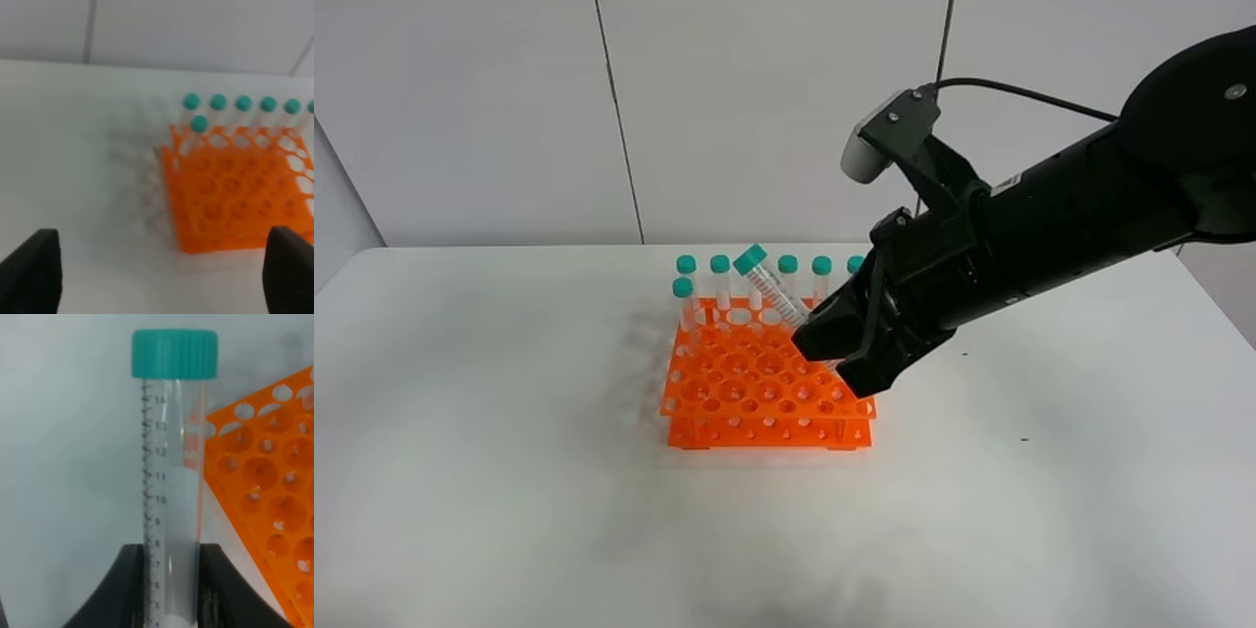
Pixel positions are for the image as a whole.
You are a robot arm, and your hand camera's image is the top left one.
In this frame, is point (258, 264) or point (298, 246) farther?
point (258, 264)

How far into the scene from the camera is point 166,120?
1.584 ft

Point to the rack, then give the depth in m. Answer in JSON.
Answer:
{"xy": [241, 196], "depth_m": 0.389}

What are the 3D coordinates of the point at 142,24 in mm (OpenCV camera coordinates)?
(-23, -211, 507)

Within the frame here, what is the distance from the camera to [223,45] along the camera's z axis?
0.565m

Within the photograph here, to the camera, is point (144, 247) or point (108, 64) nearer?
point (144, 247)

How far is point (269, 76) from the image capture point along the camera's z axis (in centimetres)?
60.6

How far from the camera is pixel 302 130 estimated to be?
21.30 inches

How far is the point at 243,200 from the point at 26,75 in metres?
0.351

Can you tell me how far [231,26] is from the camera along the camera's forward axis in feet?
1.766

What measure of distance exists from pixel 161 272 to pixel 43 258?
10.92 inches

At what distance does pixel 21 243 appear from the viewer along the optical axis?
1.115 feet

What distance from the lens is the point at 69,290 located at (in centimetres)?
32.7

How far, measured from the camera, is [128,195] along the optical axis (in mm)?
399

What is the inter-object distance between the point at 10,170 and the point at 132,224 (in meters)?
0.159

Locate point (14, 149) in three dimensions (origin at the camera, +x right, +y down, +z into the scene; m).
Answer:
(-0.177, -0.009, 0.398)

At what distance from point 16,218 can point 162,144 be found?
20.9cm
